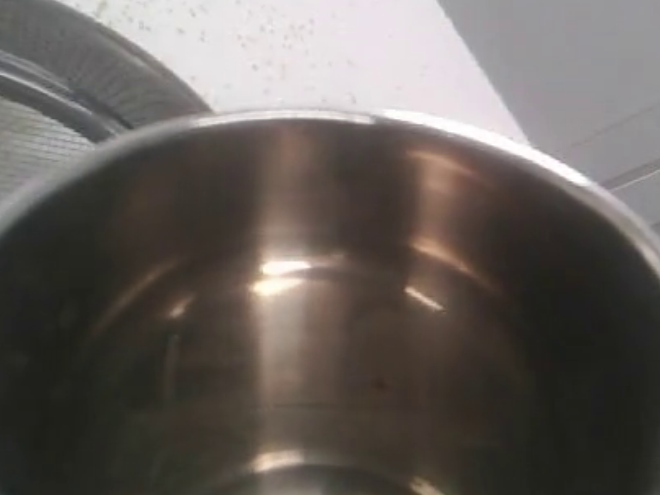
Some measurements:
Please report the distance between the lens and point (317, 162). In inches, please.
4.4 inches
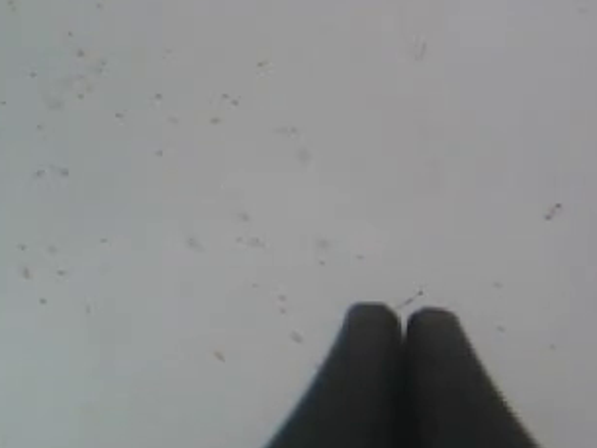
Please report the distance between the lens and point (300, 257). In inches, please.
14.6 inches
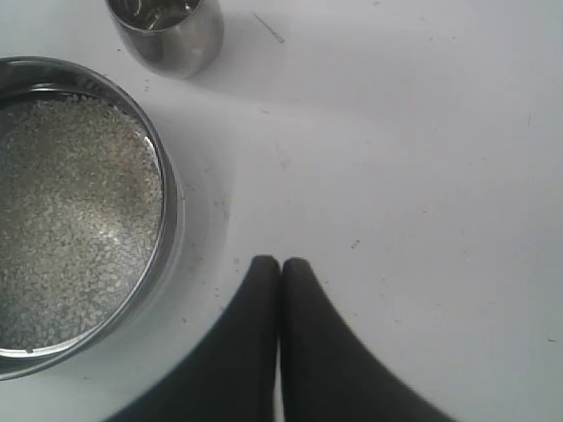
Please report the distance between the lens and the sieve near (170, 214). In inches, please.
14.2 inches
